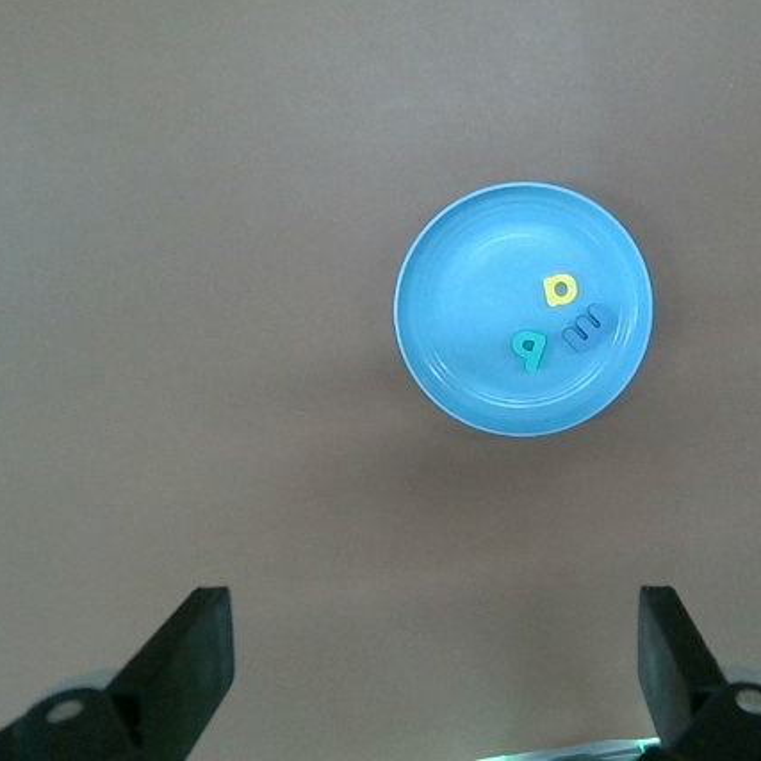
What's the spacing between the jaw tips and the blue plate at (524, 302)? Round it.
About 15 inches.
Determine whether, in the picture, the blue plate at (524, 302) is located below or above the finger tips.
Above.
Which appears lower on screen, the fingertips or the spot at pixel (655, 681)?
The spot at pixel (655, 681).
